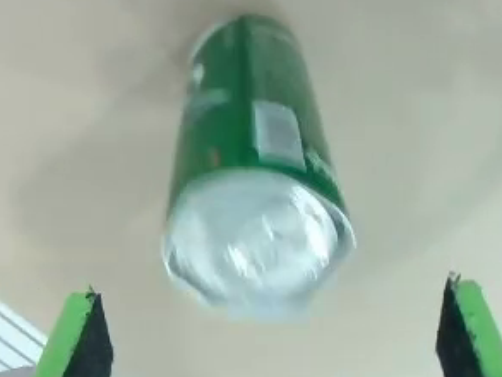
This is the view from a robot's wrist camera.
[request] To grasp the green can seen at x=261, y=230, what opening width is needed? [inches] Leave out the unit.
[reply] 1.8
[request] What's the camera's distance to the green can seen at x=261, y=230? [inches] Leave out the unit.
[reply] 6.3
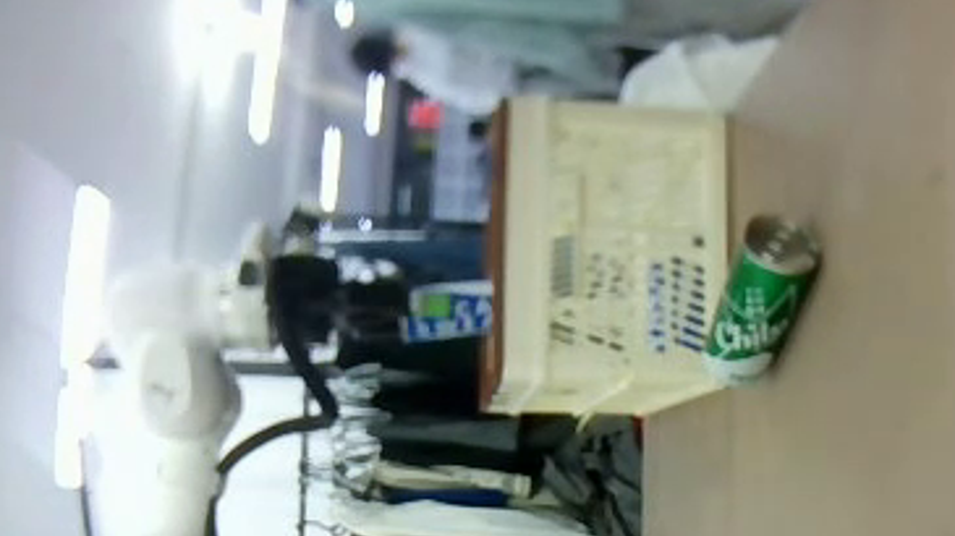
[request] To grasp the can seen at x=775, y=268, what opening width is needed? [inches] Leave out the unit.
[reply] 2.0
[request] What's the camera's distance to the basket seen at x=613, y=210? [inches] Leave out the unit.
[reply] 31.9
